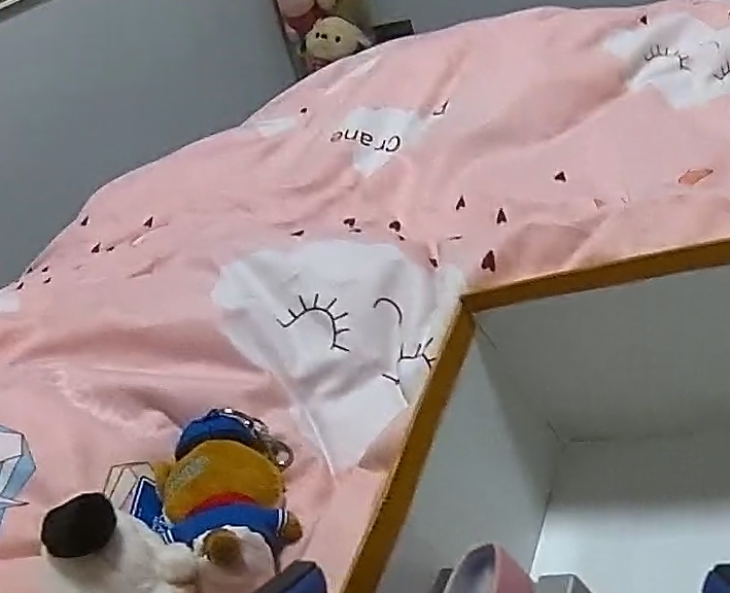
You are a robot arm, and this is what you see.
Tell me how far into the scene pixel (333,215) sits, measured from the camera.

Around 0.744 metres.

Tell me how far into the scene pixel (421,62) sits, measured from the camera.

Around 0.925 metres.

Tell me how far into the scene pixel (505,372) sits, measured from the camera.

Around 0.382 metres.

